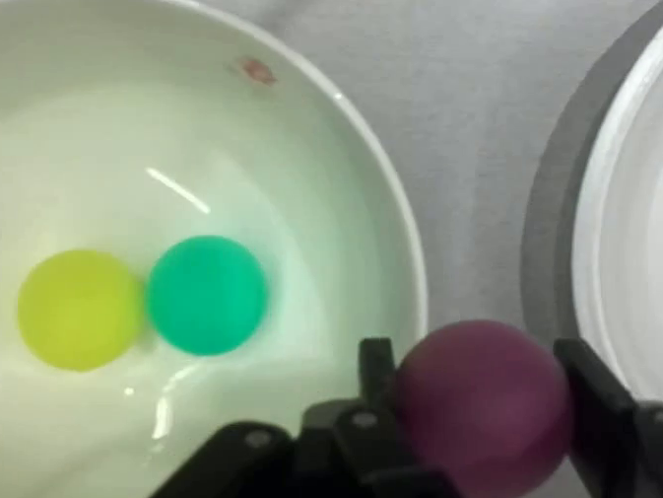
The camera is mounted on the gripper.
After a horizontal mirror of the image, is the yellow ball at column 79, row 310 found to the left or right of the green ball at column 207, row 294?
right
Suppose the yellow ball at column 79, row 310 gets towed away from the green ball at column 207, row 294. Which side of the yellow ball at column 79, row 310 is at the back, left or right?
right
